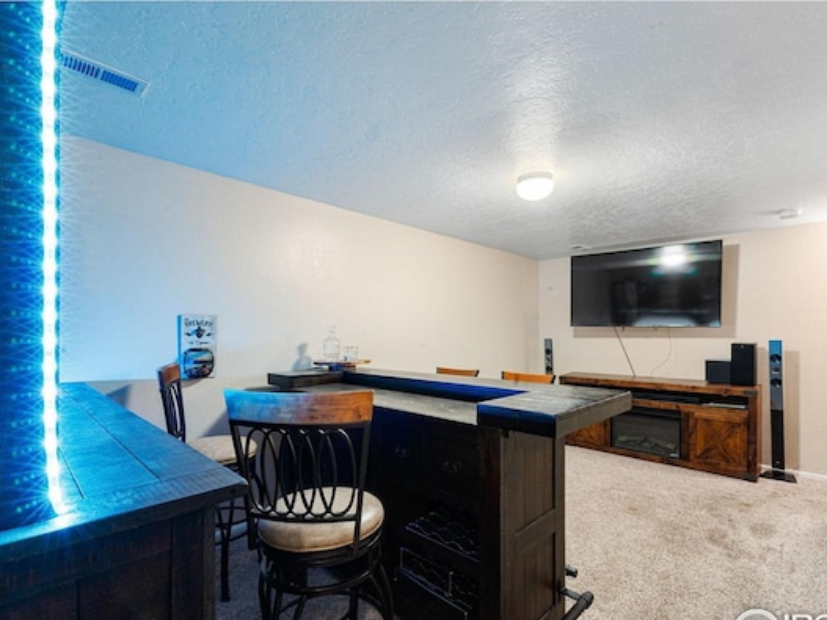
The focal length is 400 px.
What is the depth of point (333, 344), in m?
3.354
